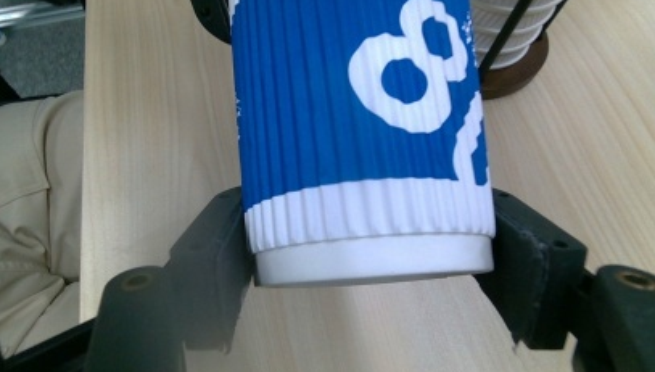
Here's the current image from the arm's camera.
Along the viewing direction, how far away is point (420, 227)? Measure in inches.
2.5

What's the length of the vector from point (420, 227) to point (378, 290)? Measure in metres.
0.138

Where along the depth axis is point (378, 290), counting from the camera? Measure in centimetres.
19.2

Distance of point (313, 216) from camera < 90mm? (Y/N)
Y

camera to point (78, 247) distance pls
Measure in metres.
0.303

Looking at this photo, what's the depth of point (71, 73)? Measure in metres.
1.080

